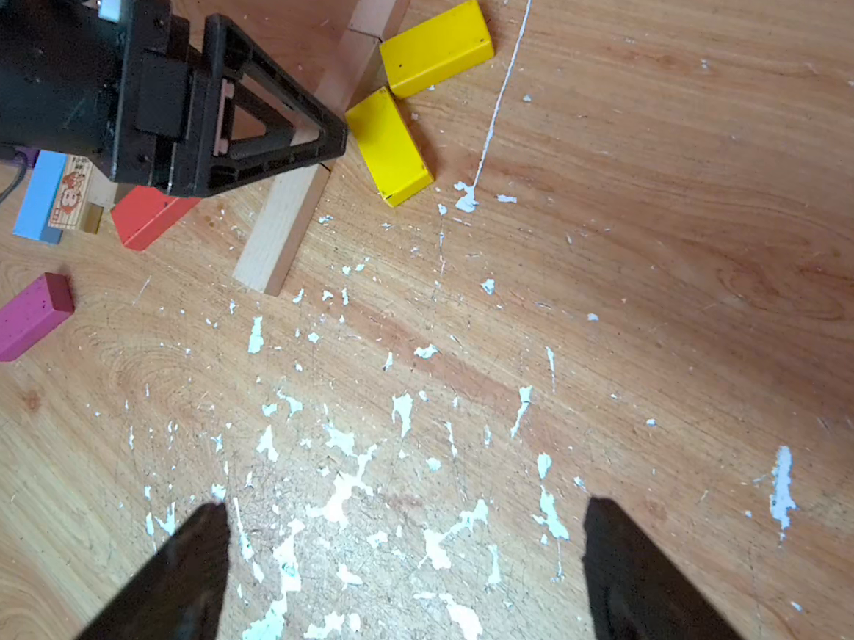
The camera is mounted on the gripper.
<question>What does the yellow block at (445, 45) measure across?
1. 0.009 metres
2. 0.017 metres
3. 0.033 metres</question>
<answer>3.</answer>
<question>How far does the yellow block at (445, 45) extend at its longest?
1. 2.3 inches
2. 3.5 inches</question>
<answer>1.</answer>
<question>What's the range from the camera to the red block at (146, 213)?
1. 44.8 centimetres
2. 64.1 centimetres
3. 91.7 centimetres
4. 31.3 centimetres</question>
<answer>4.</answer>
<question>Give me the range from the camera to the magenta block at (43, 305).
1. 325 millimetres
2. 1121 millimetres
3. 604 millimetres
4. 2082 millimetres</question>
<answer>1.</answer>
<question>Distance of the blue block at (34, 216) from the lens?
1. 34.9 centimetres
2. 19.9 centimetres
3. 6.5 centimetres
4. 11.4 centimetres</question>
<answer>1.</answer>
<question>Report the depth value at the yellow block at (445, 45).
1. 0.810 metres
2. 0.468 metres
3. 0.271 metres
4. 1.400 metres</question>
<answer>3.</answer>
